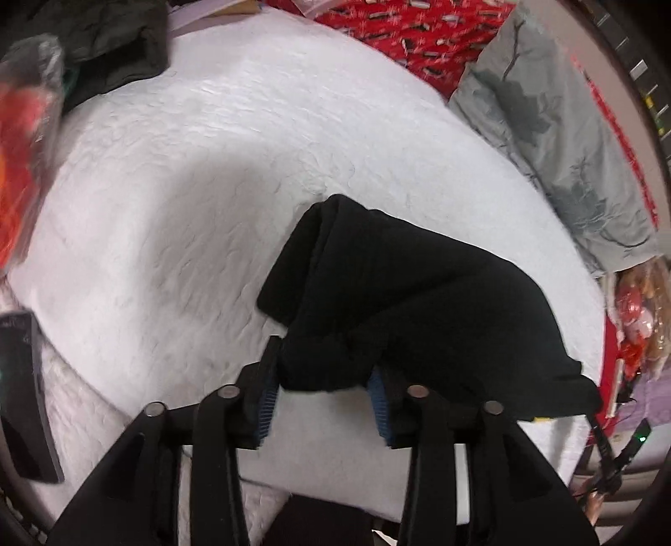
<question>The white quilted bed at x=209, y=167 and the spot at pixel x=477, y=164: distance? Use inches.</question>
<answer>12.7 inches</answer>
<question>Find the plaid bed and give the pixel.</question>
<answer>plaid bed not found</answer>
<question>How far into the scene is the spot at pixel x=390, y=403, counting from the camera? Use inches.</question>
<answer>2.9 inches</answer>
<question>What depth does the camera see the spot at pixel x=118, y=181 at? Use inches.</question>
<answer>5.5 inches</answer>
